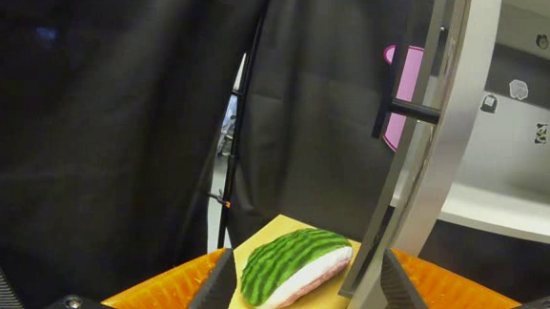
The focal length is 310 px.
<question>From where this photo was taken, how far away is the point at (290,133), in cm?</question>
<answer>82.0 cm from the camera.</answer>
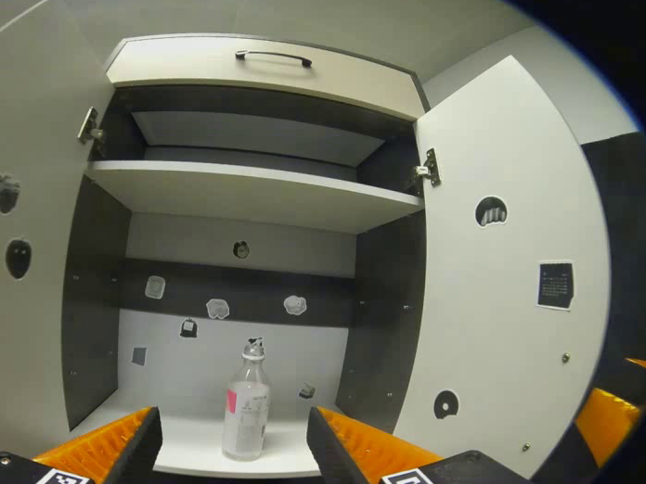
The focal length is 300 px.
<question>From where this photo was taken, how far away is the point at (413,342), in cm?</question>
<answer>37.2 cm from the camera.</answer>
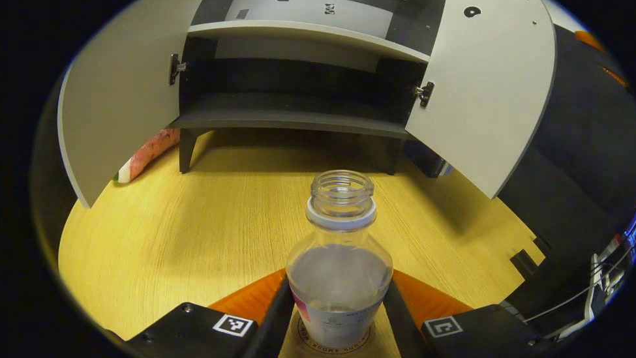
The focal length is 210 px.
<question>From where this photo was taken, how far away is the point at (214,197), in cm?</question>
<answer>30.1 cm from the camera.</answer>
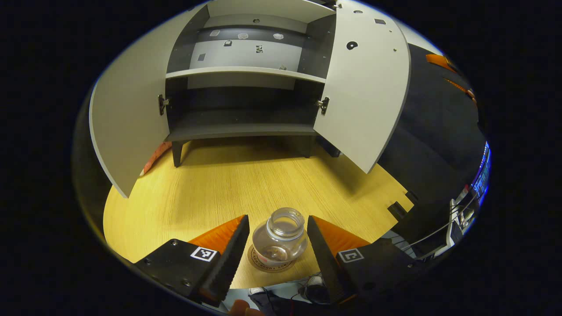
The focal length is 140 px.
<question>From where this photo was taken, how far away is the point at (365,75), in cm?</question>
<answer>19.7 cm from the camera.</answer>
